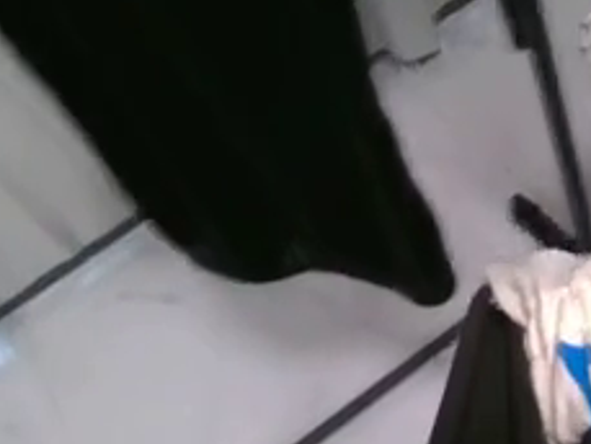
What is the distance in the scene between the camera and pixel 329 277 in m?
1.340

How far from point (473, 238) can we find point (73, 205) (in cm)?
69.9

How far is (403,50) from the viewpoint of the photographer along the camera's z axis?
1.549m

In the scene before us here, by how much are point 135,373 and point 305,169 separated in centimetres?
75.0

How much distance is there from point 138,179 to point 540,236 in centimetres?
60.4

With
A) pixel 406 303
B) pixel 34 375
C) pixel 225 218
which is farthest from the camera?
pixel 34 375

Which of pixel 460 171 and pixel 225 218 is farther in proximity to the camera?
pixel 460 171

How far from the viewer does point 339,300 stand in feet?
4.273

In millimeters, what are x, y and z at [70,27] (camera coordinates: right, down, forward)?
(-166, -147, 710)

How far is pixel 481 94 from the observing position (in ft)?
4.845

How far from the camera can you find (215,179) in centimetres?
81.1

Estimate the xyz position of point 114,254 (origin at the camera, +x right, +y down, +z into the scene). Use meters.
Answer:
(-0.307, 0.061, 1.569)

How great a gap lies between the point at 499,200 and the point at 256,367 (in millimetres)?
455

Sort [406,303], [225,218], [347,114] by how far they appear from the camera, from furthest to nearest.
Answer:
[406,303] → [225,218] → [347,114]

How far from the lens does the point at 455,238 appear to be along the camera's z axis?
1.289 metres

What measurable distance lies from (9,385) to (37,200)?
0.311 meters

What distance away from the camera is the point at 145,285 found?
149.4cm

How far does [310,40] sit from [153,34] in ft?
0.506

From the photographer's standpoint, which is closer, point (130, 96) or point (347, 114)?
point (347, 114)

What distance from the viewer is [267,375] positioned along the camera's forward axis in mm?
1267

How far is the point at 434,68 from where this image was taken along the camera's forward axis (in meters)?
1.563

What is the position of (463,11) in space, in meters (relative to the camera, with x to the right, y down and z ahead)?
(0.321, -0.399, 1.617)
